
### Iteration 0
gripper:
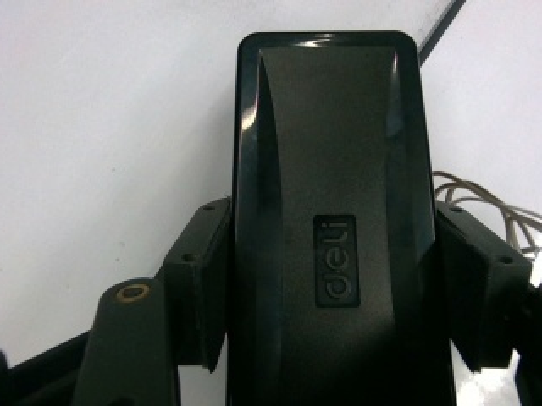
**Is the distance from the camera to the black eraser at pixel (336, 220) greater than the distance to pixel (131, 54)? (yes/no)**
no


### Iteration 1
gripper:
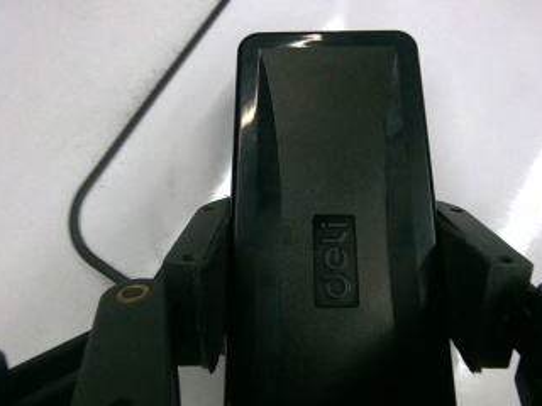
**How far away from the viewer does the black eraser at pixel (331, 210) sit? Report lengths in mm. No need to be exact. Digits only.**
76

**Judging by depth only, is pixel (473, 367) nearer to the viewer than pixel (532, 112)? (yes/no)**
yes

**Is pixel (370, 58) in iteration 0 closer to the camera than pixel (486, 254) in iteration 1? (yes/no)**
no

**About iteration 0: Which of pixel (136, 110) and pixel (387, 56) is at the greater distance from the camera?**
pixel (136, 110)

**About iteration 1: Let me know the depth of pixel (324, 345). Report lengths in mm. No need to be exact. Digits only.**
69

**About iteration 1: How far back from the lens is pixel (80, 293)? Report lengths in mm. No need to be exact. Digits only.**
125

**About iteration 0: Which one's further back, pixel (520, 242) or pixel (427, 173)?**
pixel (520, 242)

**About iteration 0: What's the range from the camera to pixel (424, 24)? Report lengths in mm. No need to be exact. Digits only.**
134

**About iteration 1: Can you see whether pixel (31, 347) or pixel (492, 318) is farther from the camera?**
pixel (31, 347)

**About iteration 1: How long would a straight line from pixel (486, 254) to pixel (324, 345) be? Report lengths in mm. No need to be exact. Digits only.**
34

